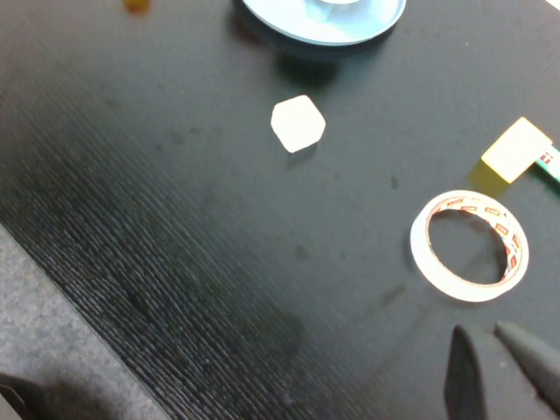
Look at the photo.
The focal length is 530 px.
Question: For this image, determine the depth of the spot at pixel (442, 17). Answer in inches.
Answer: 22.6 in.

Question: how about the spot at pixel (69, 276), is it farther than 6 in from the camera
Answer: Yes.

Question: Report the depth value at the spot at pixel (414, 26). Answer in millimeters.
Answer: 559 mm.

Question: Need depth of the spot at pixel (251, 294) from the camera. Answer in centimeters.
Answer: 39.5 cm.

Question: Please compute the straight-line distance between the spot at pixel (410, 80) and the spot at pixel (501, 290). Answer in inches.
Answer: 8.9 in.

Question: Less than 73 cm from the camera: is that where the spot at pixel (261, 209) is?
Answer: Yes.

